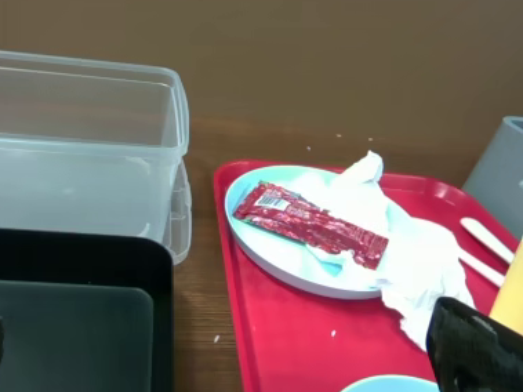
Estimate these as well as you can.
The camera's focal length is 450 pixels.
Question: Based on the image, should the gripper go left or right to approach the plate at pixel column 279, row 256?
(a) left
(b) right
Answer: b

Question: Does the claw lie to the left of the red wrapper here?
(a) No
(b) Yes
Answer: b

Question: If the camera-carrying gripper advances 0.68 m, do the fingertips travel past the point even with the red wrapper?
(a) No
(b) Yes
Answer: b

